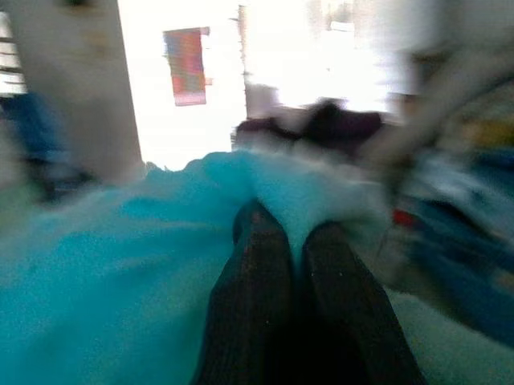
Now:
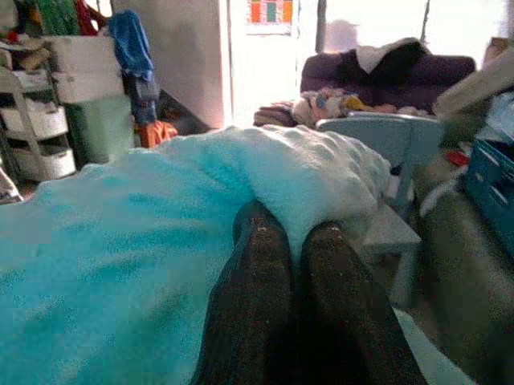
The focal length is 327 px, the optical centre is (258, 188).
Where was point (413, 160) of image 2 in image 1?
hidden
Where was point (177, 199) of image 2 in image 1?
moved
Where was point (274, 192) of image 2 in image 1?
moved
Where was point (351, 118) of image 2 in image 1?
hidden
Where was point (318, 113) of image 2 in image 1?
hidden
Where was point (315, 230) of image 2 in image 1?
on the gripper
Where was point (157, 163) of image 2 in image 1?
moved
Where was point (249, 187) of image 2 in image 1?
moved
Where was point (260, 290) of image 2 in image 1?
on the gripper
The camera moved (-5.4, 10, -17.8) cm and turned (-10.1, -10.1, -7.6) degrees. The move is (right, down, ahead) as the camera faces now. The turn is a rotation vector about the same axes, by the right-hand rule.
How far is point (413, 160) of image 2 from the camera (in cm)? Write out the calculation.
In image 1: hidden, so can't triangulate
Estimated depth: about 121.4 cm
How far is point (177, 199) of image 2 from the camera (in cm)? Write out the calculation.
In image 1: it moved, so can't triangulate
Estimated depth: about 10.6 cm
